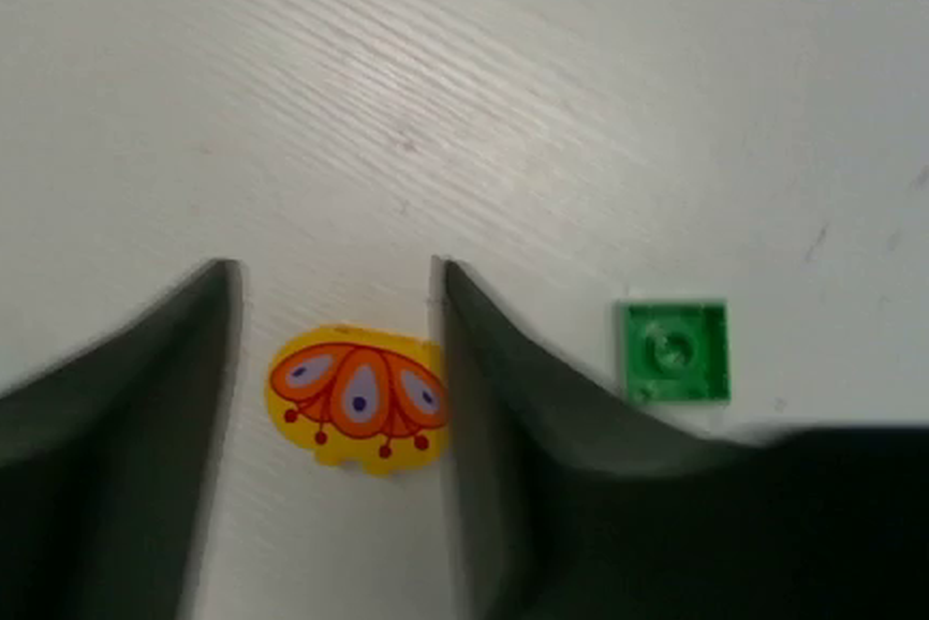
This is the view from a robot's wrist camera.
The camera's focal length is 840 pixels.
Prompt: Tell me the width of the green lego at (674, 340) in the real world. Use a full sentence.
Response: The green lego at (674, 340) measures 3.1 centimeters across.

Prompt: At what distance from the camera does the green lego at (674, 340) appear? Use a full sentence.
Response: The camera sees the green lego at (674, 340) at a depth of 26.9 centimeters.

